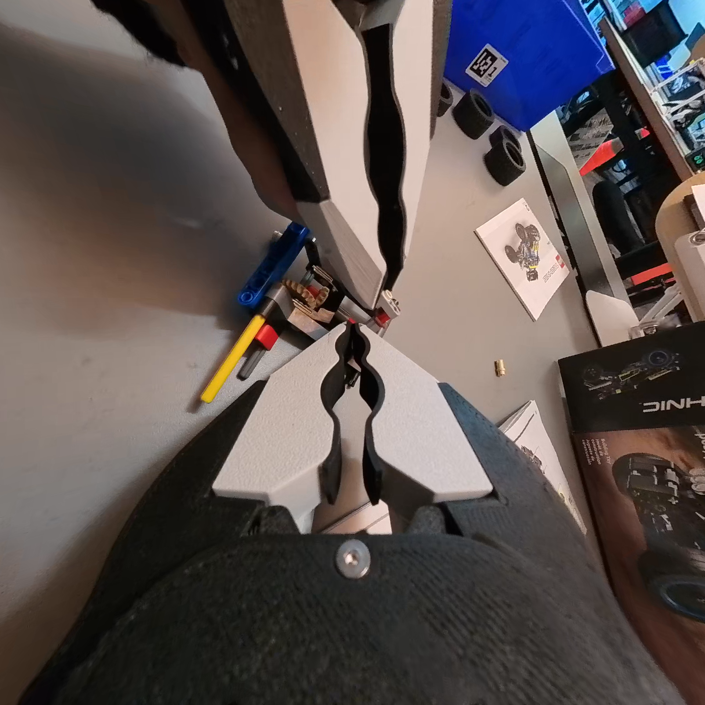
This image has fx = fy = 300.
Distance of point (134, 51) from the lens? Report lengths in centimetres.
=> around 15.1 centimetres
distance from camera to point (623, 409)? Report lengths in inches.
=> around 9.0 inches
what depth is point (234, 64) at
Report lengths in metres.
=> around 0.065 metres
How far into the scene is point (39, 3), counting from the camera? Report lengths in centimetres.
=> around 13.3 centimetres
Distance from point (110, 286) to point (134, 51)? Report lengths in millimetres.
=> around 133 millimetres
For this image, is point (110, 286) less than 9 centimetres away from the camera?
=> nope
